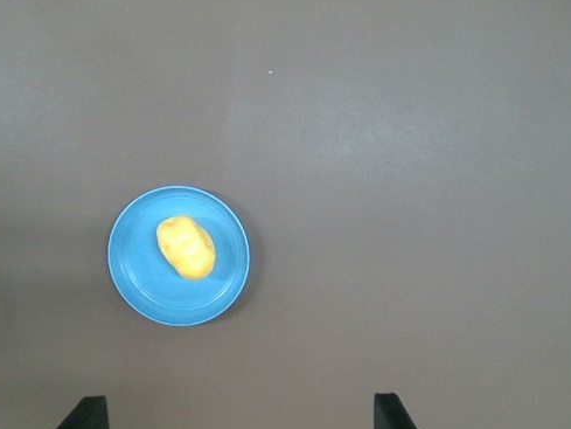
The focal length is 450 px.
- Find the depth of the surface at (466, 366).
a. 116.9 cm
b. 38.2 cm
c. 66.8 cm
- c
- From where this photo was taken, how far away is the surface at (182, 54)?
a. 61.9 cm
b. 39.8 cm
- a
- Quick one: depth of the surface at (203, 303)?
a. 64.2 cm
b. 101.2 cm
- a
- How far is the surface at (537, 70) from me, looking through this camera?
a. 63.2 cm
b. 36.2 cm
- a
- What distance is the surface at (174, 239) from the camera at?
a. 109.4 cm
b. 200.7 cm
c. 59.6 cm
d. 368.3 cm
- c
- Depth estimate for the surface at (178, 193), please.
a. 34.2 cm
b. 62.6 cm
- b
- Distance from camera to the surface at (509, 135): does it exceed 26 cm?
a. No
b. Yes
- b
